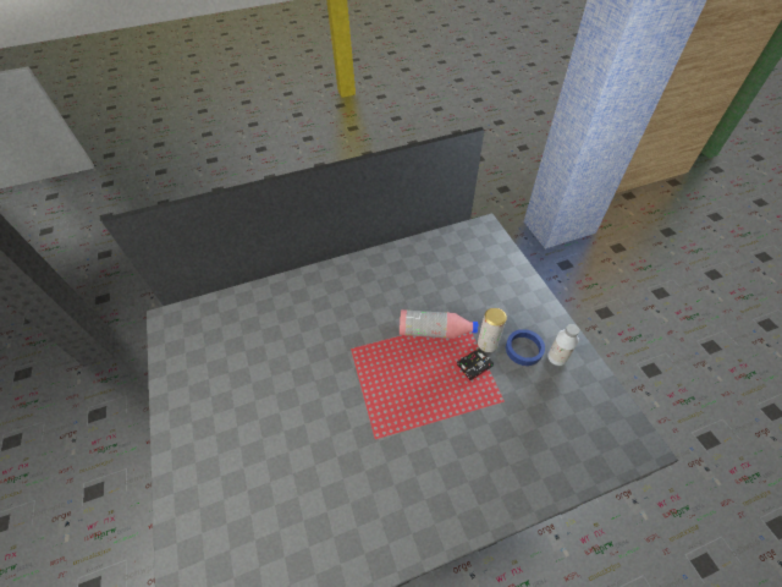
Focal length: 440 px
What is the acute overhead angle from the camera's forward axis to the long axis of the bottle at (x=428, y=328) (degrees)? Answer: approximately 82 deg
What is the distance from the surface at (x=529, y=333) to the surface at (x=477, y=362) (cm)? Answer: approximately 16.9 cm
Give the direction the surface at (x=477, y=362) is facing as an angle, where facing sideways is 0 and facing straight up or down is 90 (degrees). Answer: approximately 90 deg
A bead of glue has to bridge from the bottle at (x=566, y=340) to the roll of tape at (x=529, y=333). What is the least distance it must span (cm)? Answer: approximately 1.3 cm
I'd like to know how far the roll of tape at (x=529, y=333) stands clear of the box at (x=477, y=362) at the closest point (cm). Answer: approximately 5.3 cm
